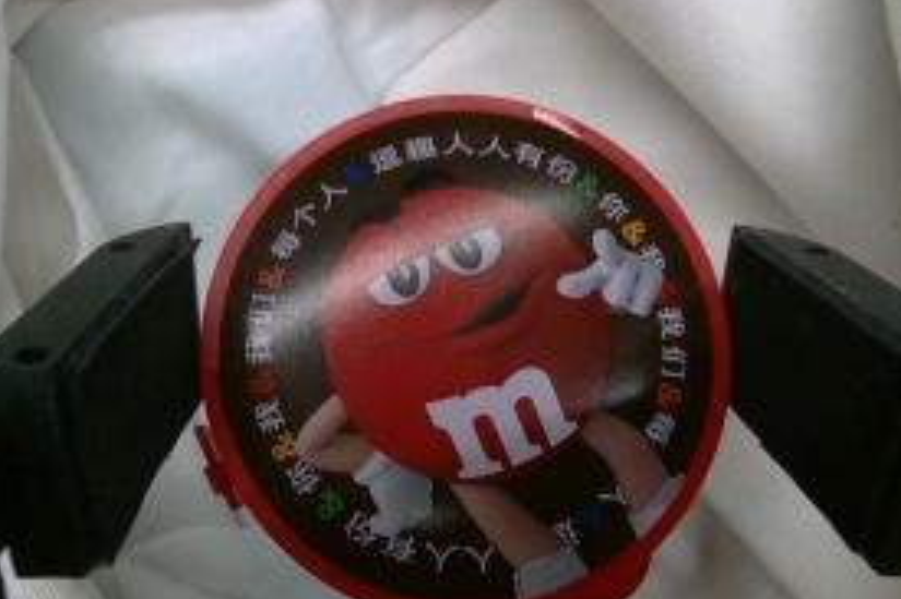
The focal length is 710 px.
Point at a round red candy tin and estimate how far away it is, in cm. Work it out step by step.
Location: (466, 358)
Edge pixels: (203, 353), (727, 369)
Apparent span = √((727 - 203)² + (369 - 353)²) = 524 px
Actual span ≈ 6.2 cm
Depth = focal length × actual span / apparent span = 710 × 6.2 / 524 = 8.4 cm
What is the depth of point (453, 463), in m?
0.08
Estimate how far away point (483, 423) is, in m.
0.08
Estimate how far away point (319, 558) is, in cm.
8.0
